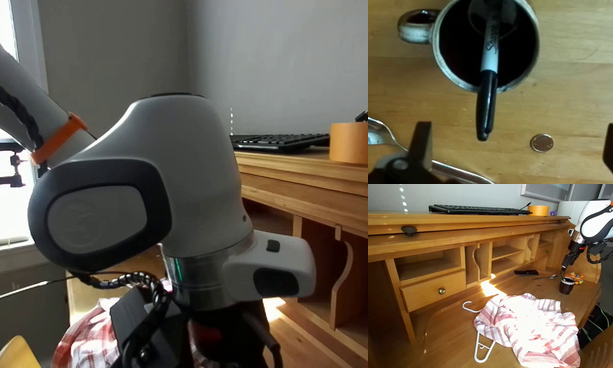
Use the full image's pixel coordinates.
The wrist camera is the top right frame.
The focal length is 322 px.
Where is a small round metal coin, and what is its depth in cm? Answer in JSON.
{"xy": [542, 142], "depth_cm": 35.3}
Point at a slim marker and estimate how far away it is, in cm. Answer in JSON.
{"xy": [488, 76], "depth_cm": 22.6}
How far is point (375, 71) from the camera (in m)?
0.341
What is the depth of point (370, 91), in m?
0.354
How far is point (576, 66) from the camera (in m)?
0.305
